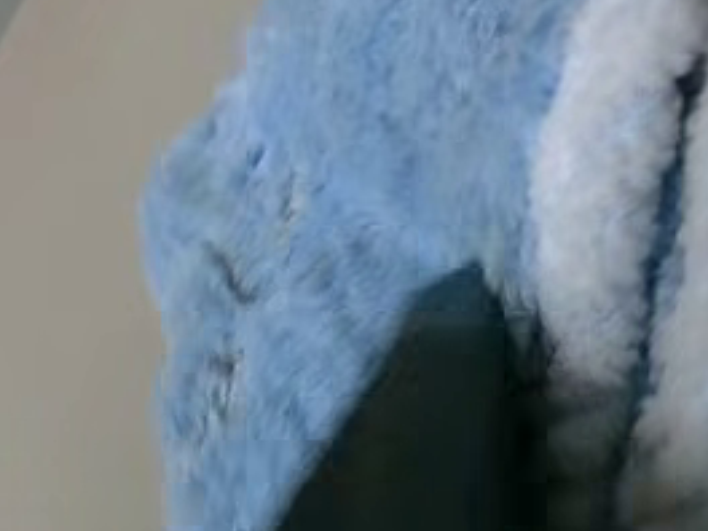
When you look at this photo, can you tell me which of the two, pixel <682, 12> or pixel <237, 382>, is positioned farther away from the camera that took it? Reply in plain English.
Pixel <237, 382> is farther.
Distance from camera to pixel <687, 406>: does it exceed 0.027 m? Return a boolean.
True
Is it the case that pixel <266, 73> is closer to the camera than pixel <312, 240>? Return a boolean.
False
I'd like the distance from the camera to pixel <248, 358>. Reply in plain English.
0.130 m or so.
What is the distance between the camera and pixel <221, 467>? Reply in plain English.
Pixel <221, 467> sits about 0.132 m away.
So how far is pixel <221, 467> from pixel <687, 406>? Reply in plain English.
Estimated: 0.079 m.
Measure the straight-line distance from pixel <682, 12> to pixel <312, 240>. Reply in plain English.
Roughly 0.066 m.
